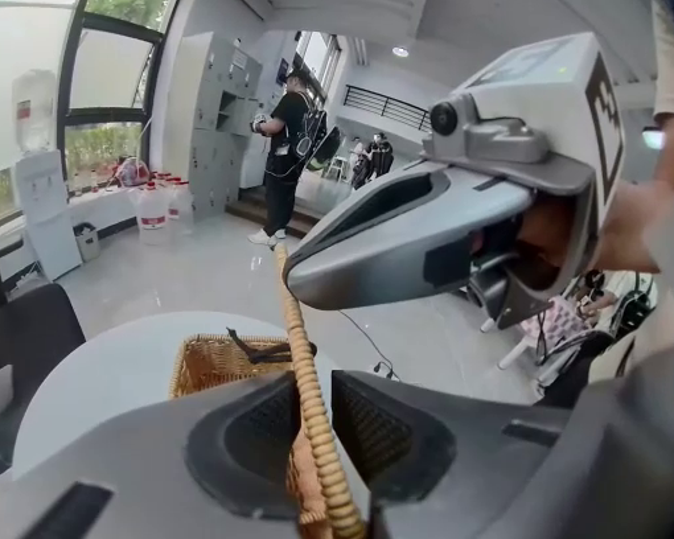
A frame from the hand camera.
How far apart, point to point, are the point at x=200, y=217 and the point at x=446, y=278 in m? Roughly is fine. Reply in plain English. Answer: In the real scene, the point at x=200, y=217 and the point at x=446, y=278 are separated by 2.4 m, point to point.
Distance of the point at x=446, y=278 from the lens in m? Roughly is fine. Reply in plain English. Answer: From the lens, the point at x=446, y=278 is about 0.1 m away.
What distance separates the point at x=222, y=278 from the point at x=160, y=126 in m? Roughly is fine. Reply in plain English. Answer: Straight-line distance, the point at x=222, y=278 to the point at x=160, y=126: 1.7 m.
how far is it the point at x=416, y=123 to the point at x=387, y=300
I need it in m. Roughly is fine. Reply in plain English. Answer: In the real scene, the point at x=416, y=123 and the point at x=387, y=300 are separated by 8.2 m, point to point.
Give the depth of the point at x=420, y=375 relative to the camera. I need it in m. Roughly is fine. Reply in plain English. Answer: The depth at the point at x=420, y=375 is 1.2 m.
How much further away from here is the point at x=200, y=217 than the point at x=222, y=278 in m? Roughly is fine. Reply in plain English. Answer: Along the depth axis, the point at x=200, y=217 lies beyond the point at x=222, y=278 by 0.5 m.
Who is nearer to the camera, the point at x=416, y=123 or the point at x=160, y=126? Reply in plain English. Answer: The nearer to the camera, of the point at x=416, y=123 and the point at x=160, y=126, is the point at x=160, y=126.
I want to know how far the point at x=387, y=300 is from the camera. I need it in m. Roughly is fine. Reply in plain English. Answer: From where the picture was taken, the point at x=387, y=300 is about 0.1 m away.
